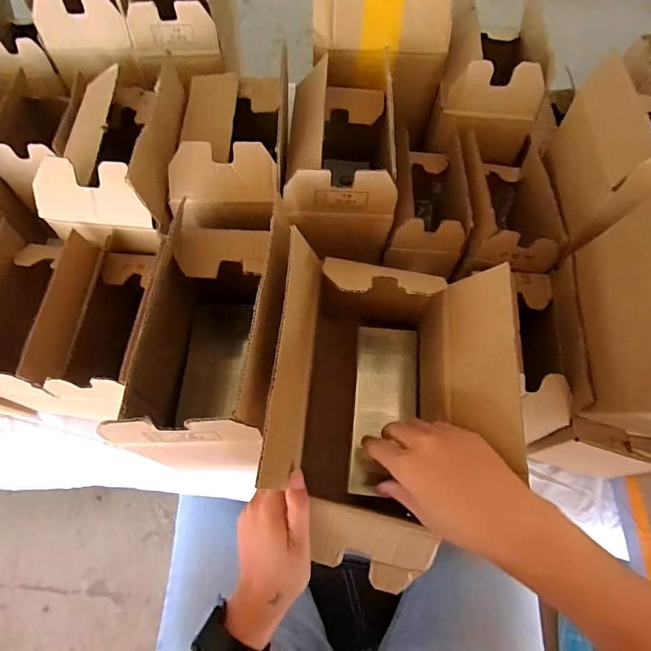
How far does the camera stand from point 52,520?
3.357 feet

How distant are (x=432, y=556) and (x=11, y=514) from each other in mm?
1167

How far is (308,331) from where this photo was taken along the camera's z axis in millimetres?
378

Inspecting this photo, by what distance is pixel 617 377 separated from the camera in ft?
1.106

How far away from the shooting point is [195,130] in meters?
0.507

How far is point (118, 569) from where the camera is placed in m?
0.975

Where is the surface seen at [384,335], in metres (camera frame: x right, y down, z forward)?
(0.072, 0.013, 0.493)

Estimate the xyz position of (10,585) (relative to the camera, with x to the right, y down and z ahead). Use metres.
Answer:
(-0.759, 0.627, 0.972)

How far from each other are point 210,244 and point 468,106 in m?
0.378

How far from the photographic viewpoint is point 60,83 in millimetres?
648

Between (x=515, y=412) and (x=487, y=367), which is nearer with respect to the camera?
(x=515, y=412)

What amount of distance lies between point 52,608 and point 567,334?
1217mm

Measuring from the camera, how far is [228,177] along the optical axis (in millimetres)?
462

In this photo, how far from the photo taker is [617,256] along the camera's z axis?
0.357 meters

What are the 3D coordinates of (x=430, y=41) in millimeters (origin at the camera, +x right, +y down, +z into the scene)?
(140, -380, 539)

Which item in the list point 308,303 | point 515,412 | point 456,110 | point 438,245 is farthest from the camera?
point 456,110

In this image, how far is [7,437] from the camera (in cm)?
112.7

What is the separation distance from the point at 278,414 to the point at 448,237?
297mm

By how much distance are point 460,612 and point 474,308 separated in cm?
39.4

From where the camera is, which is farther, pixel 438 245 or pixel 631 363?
pixel 438 245

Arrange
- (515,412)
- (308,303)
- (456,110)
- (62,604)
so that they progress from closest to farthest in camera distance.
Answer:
(515,412) → (308,303) → (456,110) → (62,604)

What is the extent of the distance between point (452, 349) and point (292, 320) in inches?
6.14

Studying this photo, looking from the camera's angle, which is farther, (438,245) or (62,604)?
(62,604)
